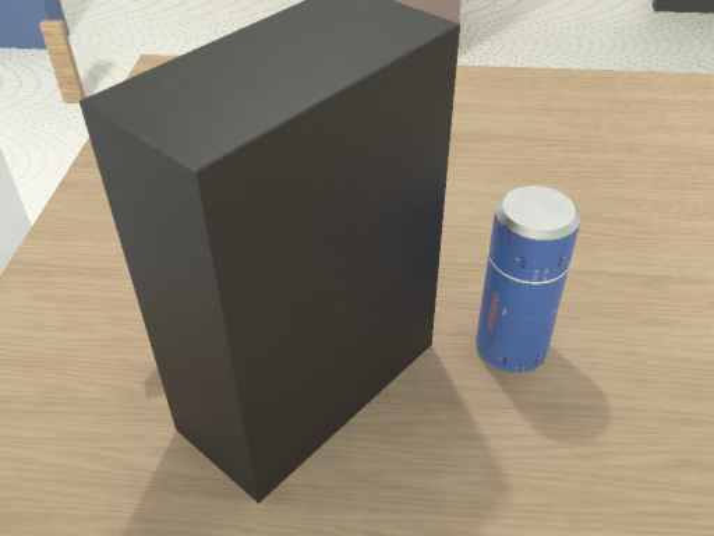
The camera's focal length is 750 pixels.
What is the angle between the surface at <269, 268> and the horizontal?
90 degrees.
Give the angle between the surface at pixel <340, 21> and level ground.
0 degrees.
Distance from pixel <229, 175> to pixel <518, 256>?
220 millimeters.
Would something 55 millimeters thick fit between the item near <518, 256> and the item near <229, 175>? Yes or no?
No.
